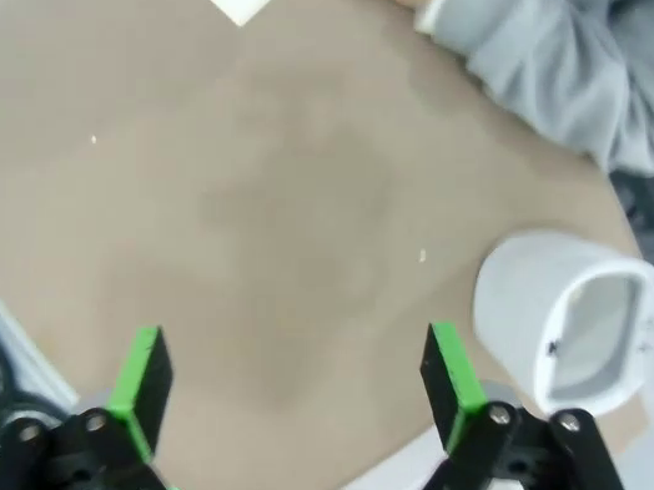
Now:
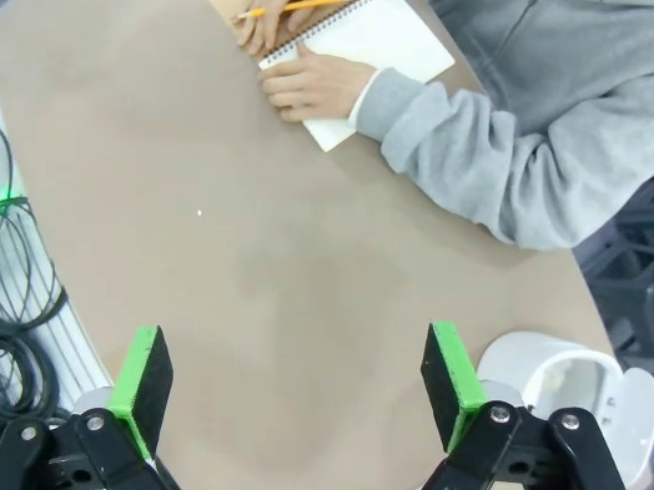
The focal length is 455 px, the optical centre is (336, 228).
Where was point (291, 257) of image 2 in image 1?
[215, 177]
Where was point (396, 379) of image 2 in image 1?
[374, 312]
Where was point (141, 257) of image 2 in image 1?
[41, 213]
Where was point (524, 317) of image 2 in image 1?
[528, 214]
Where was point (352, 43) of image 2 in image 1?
out of view
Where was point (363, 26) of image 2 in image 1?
out of view
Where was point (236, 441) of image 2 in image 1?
[196, 411]
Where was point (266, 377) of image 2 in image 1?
[213, 332]
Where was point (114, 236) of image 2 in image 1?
[8, 195]
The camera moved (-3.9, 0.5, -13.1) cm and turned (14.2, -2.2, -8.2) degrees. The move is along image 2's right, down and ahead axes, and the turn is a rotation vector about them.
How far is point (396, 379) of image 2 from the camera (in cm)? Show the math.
In image 1: (374, 312)
Lens distortion: too large to triangulate
Depth by eye ≈ 52.5 cm
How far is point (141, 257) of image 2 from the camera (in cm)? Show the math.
In image 1: (41, 213)
Lens distortion: too large to triangulate
Depth by eye ≈ 52.1 cm
